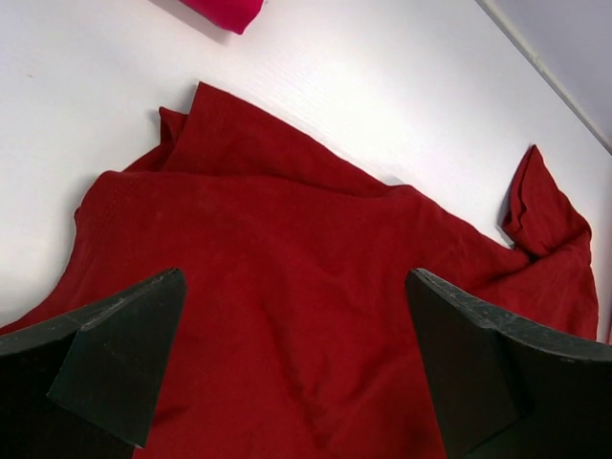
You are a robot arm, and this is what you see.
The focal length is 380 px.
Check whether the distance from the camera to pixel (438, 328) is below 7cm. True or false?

false

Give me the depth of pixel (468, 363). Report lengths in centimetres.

Looks like 9.5cm.

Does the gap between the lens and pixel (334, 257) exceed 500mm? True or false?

false

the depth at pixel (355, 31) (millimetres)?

I'd estimate 336mm.

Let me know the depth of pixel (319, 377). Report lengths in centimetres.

Looks like 27.1cm.

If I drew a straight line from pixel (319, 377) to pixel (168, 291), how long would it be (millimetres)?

Best guess: 171mm.

